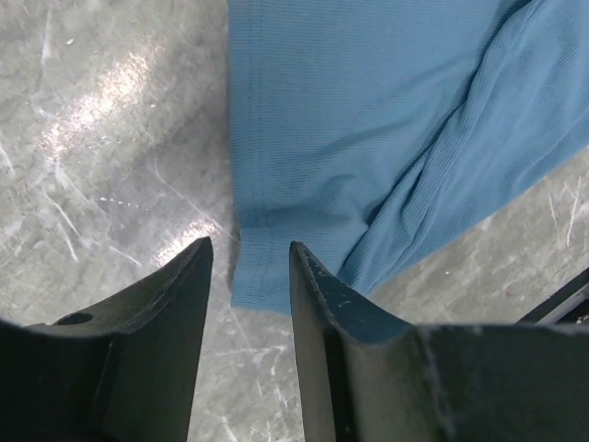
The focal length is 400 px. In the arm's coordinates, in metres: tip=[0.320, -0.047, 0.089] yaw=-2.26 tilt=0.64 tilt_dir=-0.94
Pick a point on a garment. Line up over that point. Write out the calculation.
Garment: at (409, 92)
Spot straight below the gripper: (231, 198)
Error right in the image ≈ 0.099 m
Error up in the image ≈ 0.059 m
Image right, in the arm's axes = (cos(yaw), sin(yaw)) = (cos(-2.26), sin(-2.26)) = (-0.636, -0.772)
Image up, in the arm's axes = (-sin(yaw), cos(yaw)) = (0.772, -0.636)
Move = error right · image right + error up · image up = 0.099 · (-0.636, -0.772) + 0.059 · (0.772, -0.636) = (-0.017, -0.114) m
Goal = tip + move = (0.320, -0.047) + (-0.017, -0.114) = (0.303, -0.161) m
Distance to move = √((-0.017)² + (-0.114)²) = 0.115 m
Lined up to begin with (within 0.02 m)? 0.115 ≥ 0.02, so no
